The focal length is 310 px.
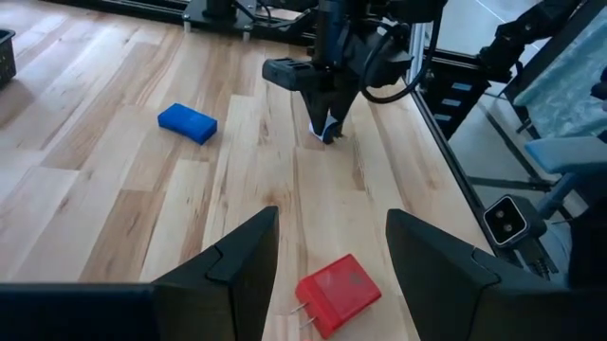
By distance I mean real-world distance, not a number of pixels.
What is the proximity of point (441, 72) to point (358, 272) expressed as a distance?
0.559m

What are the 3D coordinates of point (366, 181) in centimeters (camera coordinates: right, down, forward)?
(7.6, 1.0, 38.3)

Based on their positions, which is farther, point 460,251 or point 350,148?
point 350,148

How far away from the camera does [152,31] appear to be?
0.525 metres

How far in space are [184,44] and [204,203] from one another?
34.1cm

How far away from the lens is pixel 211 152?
0.361 metres

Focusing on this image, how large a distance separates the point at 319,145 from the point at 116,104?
0.862 ft

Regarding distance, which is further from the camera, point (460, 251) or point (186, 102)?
point (186, 102)

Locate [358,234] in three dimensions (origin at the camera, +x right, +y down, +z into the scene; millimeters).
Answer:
(57, 65, 324)

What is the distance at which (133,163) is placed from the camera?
326 millimetres

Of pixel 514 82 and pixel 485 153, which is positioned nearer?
pixel 485 153

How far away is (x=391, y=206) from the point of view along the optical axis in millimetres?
361

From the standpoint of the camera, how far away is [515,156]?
81.69 inches

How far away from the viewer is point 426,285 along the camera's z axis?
0.257 feet

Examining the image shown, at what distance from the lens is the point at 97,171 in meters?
0.310

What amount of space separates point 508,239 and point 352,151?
0.676 ft

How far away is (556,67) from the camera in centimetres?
214.1
